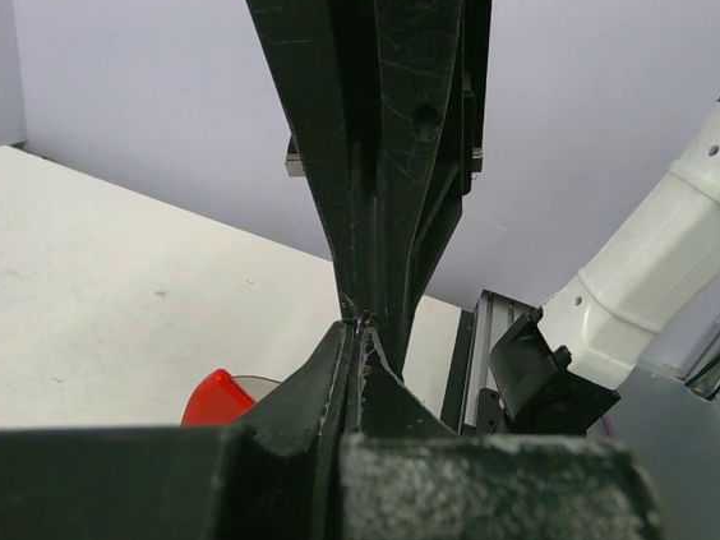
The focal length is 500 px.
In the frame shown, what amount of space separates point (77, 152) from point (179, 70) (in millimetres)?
235

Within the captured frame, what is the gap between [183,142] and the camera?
0.716m

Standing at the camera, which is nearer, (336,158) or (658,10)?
(336,158)

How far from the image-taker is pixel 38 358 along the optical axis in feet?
1.406

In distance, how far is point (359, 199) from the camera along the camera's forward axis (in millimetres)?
152

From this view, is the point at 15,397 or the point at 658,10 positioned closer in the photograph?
the point at 15,397

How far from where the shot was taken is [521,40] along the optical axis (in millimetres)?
546

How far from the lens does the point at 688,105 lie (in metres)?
0.531

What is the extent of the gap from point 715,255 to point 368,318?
0.253m

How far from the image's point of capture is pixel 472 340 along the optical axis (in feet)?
1.992

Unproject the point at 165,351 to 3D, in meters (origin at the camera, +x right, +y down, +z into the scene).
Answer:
(-0.181, 0.076, 0.468)

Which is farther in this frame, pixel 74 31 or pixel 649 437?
pixel 74 31

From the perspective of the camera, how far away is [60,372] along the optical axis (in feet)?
1.381

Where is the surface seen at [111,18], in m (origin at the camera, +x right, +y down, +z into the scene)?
(-0.325, -0.329, 0.662)

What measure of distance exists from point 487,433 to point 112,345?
355mm

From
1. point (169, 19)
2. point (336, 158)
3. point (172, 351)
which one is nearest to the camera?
point (336, 158)

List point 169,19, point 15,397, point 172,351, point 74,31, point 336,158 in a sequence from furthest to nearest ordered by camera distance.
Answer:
point 74,31 → point 169,19 → point 172,351 → point 15,397 → point 336,158

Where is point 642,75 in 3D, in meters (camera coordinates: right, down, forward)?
(0.304, -0.208, 0.530)

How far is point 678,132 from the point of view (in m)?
0.545

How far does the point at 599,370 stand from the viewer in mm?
331

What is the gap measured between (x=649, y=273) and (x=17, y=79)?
0.850m

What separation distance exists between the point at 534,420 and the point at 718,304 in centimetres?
41.1

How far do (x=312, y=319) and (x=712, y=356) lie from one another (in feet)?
1.639
